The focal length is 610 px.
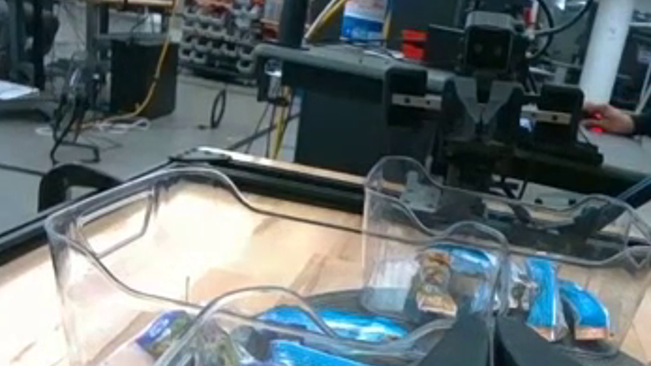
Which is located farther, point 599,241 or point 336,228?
point 336,228

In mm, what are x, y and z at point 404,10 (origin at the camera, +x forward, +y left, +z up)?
(1426, -186, 396)

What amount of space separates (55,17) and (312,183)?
3.700m

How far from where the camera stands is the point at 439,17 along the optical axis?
137.3 centimetres

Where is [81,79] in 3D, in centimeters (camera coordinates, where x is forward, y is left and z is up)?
(383.1, 136.5, 57.7)

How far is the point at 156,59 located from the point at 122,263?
366.2 centimetres

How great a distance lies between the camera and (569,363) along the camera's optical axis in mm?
77

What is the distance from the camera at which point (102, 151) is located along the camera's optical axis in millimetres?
3417

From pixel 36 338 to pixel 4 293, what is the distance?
67 millimetres

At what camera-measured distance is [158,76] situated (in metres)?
4.007

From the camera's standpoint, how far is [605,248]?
47.8 cm

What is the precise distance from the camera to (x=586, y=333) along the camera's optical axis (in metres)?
0.441

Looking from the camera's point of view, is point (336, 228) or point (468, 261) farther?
point (336, 228)

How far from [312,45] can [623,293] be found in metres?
0.908

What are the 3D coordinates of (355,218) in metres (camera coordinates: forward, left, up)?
(0.697, -0.036, -0.041)

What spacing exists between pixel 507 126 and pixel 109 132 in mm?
3472

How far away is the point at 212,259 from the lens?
0.537m

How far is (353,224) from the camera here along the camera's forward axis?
0.681 metres

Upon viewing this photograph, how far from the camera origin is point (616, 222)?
482 mm

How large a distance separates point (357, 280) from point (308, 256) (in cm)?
5.7
